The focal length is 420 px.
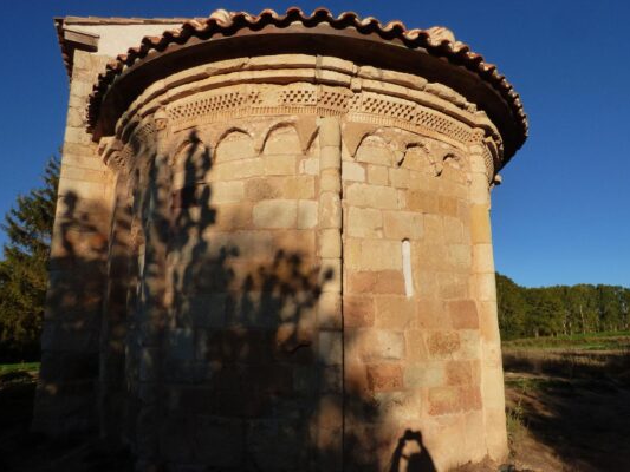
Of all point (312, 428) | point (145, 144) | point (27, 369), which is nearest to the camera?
point (312, 428)

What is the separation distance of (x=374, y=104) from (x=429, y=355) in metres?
2.79

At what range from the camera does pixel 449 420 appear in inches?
172

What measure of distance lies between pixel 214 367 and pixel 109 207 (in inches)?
175

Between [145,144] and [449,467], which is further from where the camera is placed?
[145,144]

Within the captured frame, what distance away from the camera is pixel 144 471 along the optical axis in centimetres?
420

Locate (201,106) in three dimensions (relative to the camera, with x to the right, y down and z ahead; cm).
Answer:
(-127, -146, 477)

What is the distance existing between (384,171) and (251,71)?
70.9 inches

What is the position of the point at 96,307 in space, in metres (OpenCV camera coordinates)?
(-3.59, 1.18, 7.04)

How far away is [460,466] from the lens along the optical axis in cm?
435

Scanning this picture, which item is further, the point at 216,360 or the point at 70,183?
the point at 70,183

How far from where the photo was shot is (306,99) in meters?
4.47

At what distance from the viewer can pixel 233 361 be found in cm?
415

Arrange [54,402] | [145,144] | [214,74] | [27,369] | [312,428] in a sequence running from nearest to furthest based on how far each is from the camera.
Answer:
[312,428] → [214,74] → [145,144] → [54,402] → [27,369]

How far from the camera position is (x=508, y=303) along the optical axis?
150ft

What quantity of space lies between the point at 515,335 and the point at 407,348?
4850cm

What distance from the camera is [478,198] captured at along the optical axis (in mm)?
5280

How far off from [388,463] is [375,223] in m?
2.35

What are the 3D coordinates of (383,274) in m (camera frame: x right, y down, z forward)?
(0.71, 0.40, 4.31)

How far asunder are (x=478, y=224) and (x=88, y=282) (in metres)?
6.12

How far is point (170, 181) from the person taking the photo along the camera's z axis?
15.9 feet

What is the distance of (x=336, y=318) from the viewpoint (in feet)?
13.0

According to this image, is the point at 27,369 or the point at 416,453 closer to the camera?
the point at 416,453
